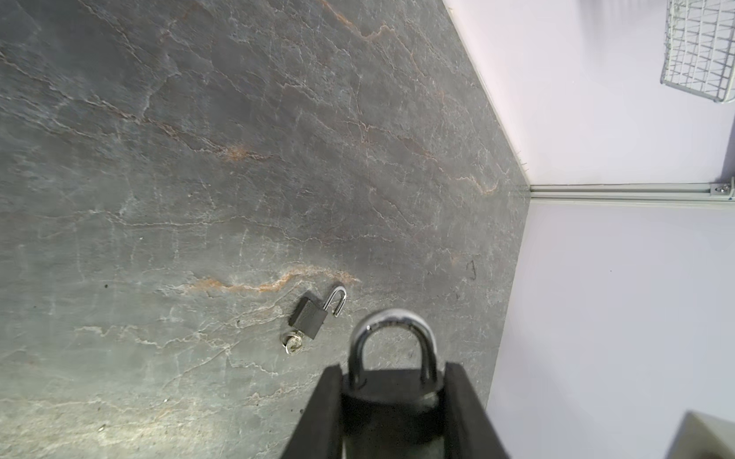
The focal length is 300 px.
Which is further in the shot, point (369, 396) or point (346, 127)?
point (346, 127)

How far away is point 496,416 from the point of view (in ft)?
2.182

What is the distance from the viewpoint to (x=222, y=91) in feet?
0.781

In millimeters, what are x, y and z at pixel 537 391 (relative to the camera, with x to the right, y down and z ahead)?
(374, 330, 641)

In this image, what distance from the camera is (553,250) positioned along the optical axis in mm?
728

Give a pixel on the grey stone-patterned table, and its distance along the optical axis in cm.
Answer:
[141,138], 20.8 cm

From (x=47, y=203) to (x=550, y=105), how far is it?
0.706 meters

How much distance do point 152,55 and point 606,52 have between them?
23.65 inches

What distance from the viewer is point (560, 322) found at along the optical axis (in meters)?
0.663

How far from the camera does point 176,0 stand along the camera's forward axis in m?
0.213

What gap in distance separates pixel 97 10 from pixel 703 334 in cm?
92.9

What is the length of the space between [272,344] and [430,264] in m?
0.260

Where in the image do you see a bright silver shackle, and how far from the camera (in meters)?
(391, 321), 0.087 meters

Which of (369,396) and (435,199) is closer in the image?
(369,396)

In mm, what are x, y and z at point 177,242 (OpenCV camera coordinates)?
(-137, 8, 228)

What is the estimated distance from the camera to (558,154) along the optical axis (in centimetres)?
67.7

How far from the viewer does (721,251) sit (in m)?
0.552

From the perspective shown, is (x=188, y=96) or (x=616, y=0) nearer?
(x=188, y=96)

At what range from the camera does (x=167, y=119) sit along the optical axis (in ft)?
0.710

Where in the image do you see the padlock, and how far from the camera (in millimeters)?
[391,422], 80 millimeters
